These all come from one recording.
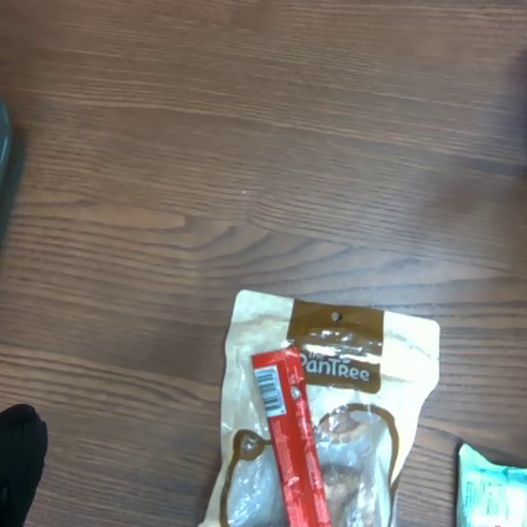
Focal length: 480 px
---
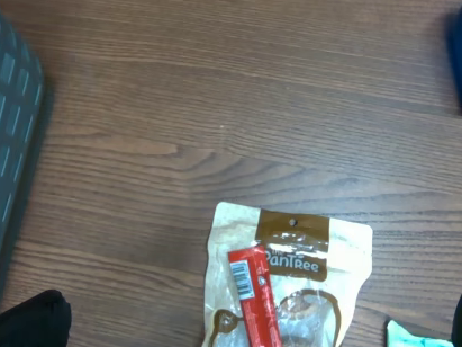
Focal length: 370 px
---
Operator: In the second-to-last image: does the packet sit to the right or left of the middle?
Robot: right
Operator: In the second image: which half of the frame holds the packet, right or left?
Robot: right
